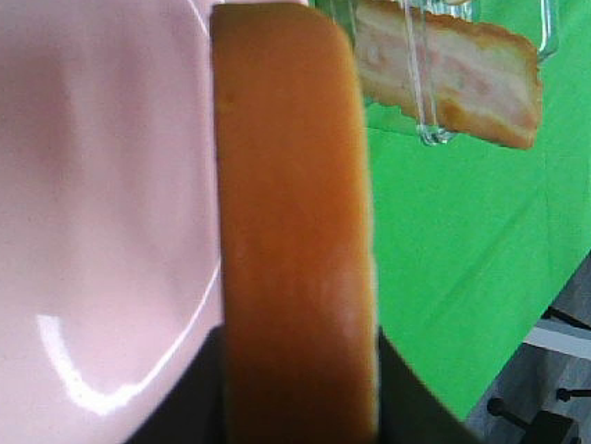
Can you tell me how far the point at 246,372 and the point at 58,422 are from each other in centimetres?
15.2

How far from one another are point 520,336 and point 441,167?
0.627 feet

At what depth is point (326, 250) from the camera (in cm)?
7.5

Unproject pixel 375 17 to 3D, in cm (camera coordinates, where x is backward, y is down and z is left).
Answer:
(-26.7, -8.0, -3.1)

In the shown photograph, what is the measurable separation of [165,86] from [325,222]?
0.508 feet

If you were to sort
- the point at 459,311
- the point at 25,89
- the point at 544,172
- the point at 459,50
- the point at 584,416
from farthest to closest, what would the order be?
1. the point at 584,416
2. the point at 544,172
3. the point at 459,311
4. the point at 459,50
5. the point at 25,89

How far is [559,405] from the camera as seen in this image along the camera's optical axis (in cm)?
322.4

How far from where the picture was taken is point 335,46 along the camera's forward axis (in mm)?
78

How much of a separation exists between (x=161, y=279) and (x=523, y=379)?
2788 millimetres

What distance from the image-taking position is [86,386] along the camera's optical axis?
212 millimetres

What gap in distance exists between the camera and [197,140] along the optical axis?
0.758 feet

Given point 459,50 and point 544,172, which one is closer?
point 459,50

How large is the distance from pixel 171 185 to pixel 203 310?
0.153ft

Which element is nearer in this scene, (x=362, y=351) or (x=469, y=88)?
(x=362, y=351)

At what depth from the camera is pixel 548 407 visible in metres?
3.093

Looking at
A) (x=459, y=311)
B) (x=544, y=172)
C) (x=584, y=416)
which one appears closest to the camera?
(x=459, y=311)

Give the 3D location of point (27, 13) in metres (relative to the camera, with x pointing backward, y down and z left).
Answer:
(-0.179, -0.055, 0.071)

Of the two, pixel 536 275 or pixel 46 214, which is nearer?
pixel 46 214

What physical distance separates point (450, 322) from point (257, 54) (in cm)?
36.1

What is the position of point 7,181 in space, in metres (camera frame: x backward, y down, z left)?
(-0.182, -0.011, 0.077)

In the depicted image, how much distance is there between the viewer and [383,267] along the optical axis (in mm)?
348

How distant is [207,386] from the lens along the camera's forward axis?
0.095m

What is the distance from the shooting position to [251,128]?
0.248 ft
